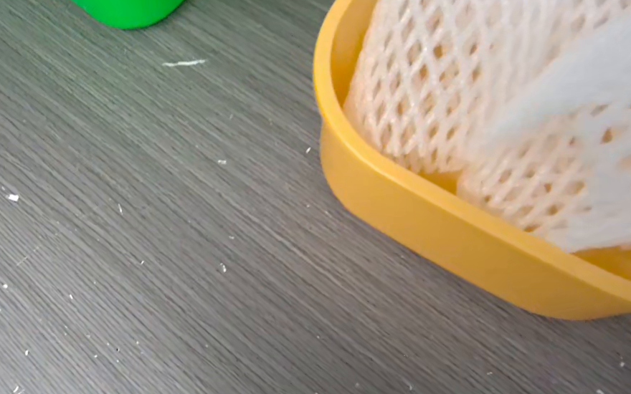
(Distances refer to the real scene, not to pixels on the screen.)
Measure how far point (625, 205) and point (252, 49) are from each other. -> 0.178 metres.
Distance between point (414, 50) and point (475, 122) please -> 0.031 metres.
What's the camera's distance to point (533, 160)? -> 0.184 metres.
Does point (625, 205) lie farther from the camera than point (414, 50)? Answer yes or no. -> No.
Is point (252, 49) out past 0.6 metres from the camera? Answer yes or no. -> No.
